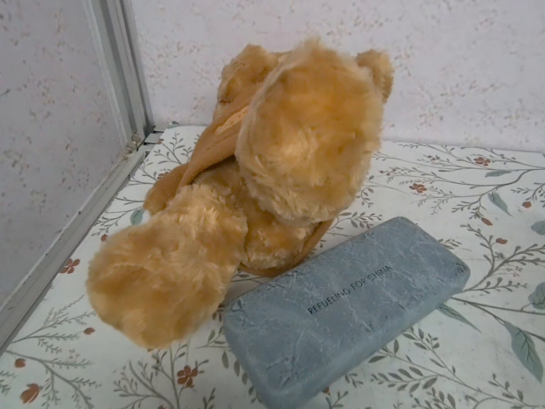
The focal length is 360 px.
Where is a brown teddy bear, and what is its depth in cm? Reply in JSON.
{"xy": [244, 208], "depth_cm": 23.7}
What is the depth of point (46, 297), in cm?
28.2
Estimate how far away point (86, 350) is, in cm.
24.8
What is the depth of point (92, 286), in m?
0.18
